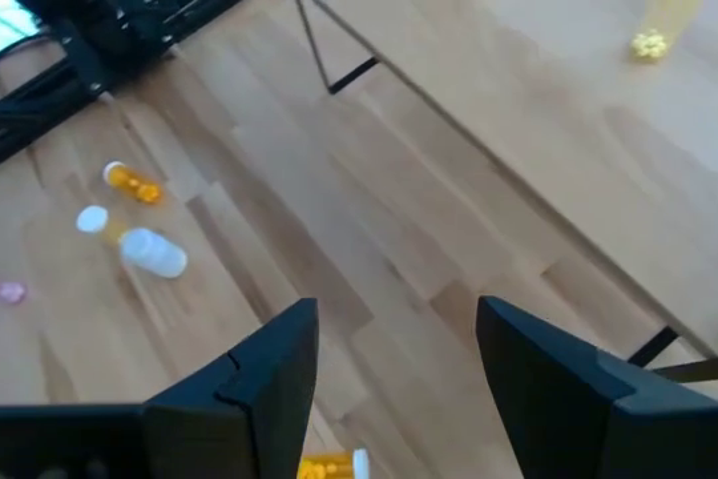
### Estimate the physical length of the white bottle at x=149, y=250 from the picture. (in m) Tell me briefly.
Best guess, 0.067m.

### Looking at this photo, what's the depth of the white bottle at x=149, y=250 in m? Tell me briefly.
Roughly 0.392m.

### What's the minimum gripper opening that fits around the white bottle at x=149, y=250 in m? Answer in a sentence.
My estimate is 0.034m.

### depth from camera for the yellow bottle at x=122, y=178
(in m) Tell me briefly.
Roughly 0.473m.

